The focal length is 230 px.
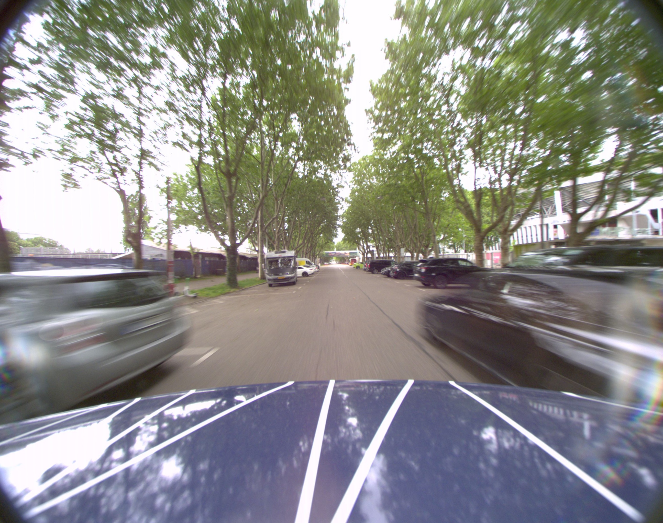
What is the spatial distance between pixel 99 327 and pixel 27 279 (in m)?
16.2

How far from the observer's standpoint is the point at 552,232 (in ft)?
241

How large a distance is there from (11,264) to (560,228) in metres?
102

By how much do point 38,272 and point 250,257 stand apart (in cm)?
4088

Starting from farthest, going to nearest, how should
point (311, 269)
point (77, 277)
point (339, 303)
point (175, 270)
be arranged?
point (311, 269) → point (175, 270) → point (77, 277) → point (339, 303)

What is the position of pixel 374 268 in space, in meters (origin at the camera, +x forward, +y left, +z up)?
(30.69, -5.43, -0.51)

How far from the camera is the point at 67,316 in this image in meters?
2.26

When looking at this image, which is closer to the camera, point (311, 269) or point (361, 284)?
point (361, 284)

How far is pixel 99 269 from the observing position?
50.6ft

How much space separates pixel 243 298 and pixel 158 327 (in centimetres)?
988

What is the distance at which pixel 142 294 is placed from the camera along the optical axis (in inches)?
124

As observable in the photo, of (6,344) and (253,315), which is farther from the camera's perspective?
(253,315)

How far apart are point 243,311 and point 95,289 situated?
645 cm

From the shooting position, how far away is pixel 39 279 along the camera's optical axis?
485 inches

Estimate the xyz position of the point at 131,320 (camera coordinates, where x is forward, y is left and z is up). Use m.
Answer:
(2.77, 2.39, -0.67)

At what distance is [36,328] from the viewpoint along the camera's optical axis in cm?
214

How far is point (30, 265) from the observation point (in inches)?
473

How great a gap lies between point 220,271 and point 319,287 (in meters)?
18.9

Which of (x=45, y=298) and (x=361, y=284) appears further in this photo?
(x=361, y=284)

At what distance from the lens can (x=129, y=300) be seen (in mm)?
2992

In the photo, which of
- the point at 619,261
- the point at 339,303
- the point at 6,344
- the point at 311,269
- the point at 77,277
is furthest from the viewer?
the point at 311,269

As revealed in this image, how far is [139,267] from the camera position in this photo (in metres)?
17.1

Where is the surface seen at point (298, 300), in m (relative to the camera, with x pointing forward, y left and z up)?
(10.90, 1.62, -1.69)
